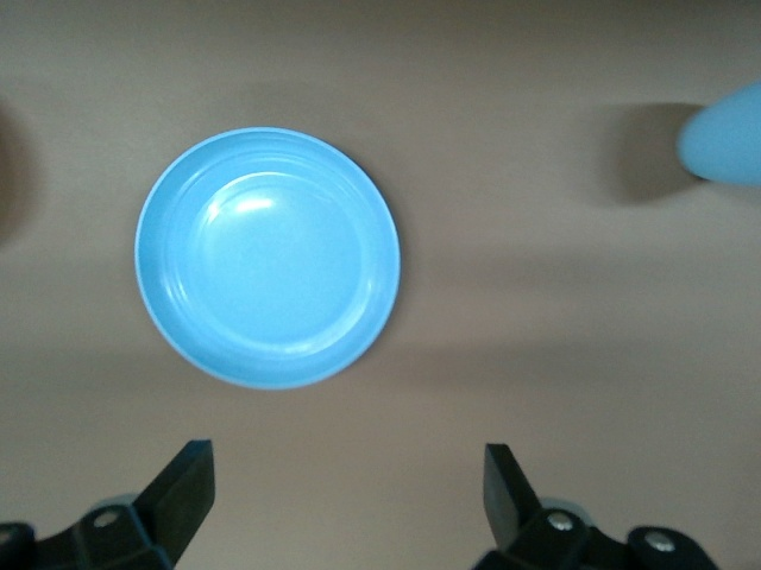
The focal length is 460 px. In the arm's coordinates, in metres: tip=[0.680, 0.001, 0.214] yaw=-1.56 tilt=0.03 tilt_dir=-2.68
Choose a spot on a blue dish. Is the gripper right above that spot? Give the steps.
Blue dish: at (268, 242)
Where the gripper would land: (364, 325)
Gap right in the picture ≈ -0.074 m
Gap up in the picture ≈ 0.066 m
Picture right, in the arm's axes = (cos(yaw), sin(yaw)) = (cos(-1.56), sin(-1.56)) = (0.011, -1.000)
Picture up, in the arm's axes = (-sin(yaw), cos(yaw)) = (1.000, 0.011)
Move = gap right × picture right + gap up × picture up = -0.074 × (0.011, -1.000) + 0.066 × (1.000, 0.011) = (0.065, 0.075) m
Target = tip + move = (0.680, 0.001) + (0.065, 0.075) = (0.745, 0.076) m
Distance to move = √(0.065² + 0.075²) = 0.099 m
Lined up (within 0.02 m)? 0.099 ≥ 0.02, so no
